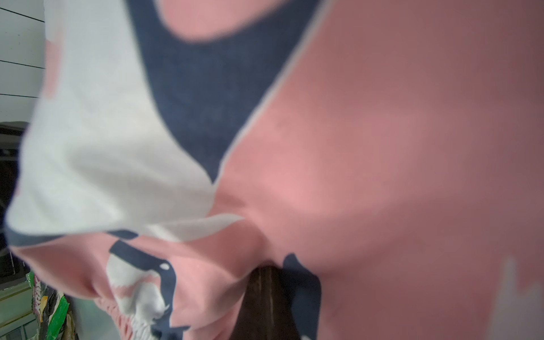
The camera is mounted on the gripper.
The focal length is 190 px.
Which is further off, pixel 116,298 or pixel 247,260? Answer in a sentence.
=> Pixel 116,298 sits farther back.
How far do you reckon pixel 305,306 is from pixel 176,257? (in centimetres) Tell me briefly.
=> Approximately 6.3 centimeters.
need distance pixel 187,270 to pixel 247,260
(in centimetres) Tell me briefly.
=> Approximately 2.9 centimeters.
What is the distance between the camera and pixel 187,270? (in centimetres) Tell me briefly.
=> Somewhere near 8.9 centimeters.
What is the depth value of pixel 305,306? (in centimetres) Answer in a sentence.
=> I'd estimate 8.8 centimeters.
